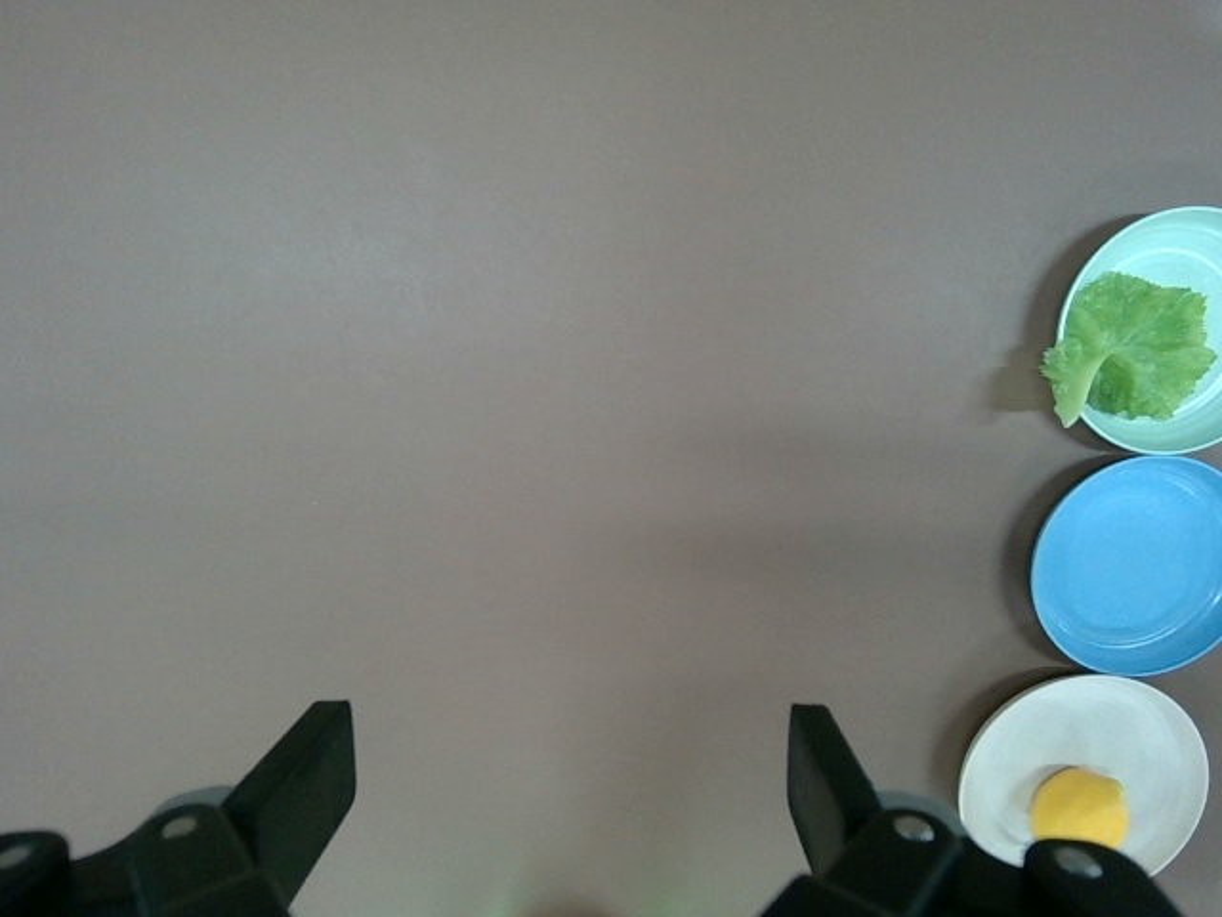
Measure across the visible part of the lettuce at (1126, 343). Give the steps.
True size ≈ 11.9 cm
Opposite edges: (1121, 275), (1132, 417)
Size in the image = √((1132 − 1121)² + (417 − 275)²) = 142 px
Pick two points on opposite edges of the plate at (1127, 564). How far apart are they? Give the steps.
True size ≈ 19.7 cm
Opposite edges: (1126, 459), (1126, 675)
Size in the image = 675 − 459 = 216 px
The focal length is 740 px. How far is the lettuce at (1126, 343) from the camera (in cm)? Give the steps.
Distance from the camera = focal length × true size ÷ size in the image = 740 × 11.9 ÷ 142 = 62.0 cm
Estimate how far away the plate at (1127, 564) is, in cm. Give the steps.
Distance from the camera = focal length × true size ÷ size in the image = 740 × 19.7 ÷ 216 = 67.5 cm
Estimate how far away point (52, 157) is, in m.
0.584
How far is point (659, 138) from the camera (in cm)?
59.0
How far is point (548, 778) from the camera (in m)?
0.686
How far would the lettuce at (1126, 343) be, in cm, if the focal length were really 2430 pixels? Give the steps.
Distance from the camera = focal length × true size ÷ size in the image = 2430 × 11.9 ÷ 142 = 203.6 cm
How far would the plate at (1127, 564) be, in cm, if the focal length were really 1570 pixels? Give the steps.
Distance from the camera = focal length × true size ÷ size in the image = 1570 × 19.7 ÷ 216 = 143.2 cm
